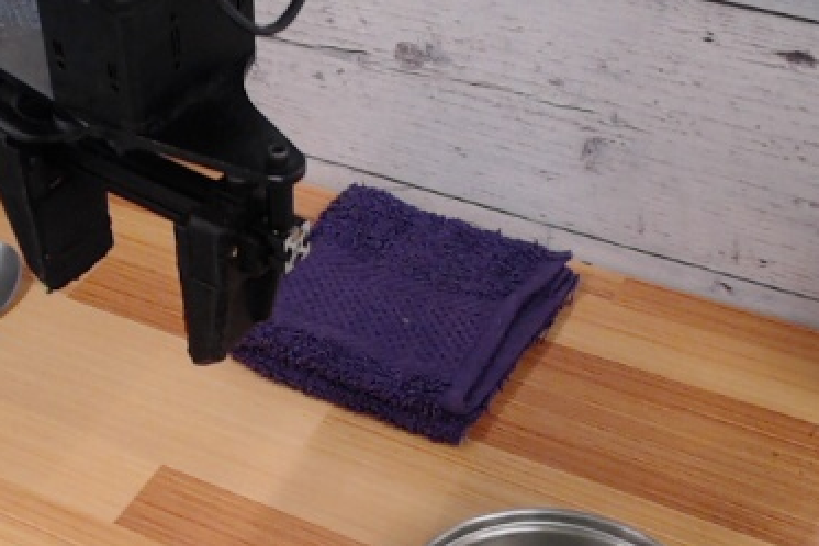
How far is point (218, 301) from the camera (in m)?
0.324
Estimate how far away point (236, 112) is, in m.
0.314
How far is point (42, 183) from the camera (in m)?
0.349
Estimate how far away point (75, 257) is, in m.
0.373
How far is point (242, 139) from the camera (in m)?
0.307
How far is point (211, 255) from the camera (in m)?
0.313
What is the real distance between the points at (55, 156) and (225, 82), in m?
0.052
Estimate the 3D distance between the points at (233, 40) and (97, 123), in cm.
4.0
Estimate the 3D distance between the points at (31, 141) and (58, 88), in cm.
2.7
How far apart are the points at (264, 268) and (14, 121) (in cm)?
7.3
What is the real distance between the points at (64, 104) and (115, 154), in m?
0.021
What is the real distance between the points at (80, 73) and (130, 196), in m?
0.037
